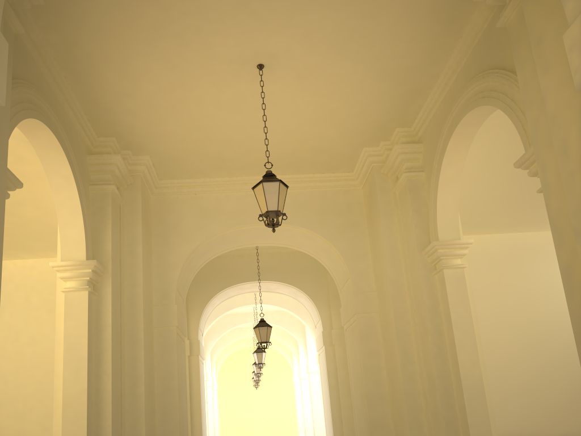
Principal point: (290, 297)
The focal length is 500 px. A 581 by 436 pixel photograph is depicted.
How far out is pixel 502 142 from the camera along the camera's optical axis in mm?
10091

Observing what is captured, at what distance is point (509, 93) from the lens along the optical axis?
19.3 feet

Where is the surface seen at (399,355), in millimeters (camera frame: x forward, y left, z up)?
(8900, -1956, -1045)

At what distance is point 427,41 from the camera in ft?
22.7

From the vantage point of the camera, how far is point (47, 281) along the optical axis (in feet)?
46.7

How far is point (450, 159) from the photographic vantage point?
7.82 m

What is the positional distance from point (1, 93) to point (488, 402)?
302 inches

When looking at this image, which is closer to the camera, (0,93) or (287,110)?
(0,93)

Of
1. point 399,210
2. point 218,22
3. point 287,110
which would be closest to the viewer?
point 218,22

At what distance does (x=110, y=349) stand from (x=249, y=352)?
1131 inches

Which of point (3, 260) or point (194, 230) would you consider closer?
point (194, 230)

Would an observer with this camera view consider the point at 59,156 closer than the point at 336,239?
Yes

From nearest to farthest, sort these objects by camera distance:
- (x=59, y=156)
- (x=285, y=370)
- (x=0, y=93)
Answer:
1. (x=0, y=93)
2. (x=59, y=156)
3. (x=285, y=370)

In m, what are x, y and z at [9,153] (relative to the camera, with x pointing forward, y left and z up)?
(8.97, 5.06, 2.59)

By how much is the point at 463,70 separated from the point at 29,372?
12768 mm

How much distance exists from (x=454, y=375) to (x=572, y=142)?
473cm

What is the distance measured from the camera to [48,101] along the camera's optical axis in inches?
258

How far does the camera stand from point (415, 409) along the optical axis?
870 cm

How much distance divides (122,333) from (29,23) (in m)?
4.62

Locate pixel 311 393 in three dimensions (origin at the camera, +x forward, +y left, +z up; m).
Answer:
(23.01, -0.96, -4.43)

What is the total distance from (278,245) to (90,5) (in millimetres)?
6569

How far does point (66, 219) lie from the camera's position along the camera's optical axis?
24.9ft

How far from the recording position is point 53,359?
45.1ft
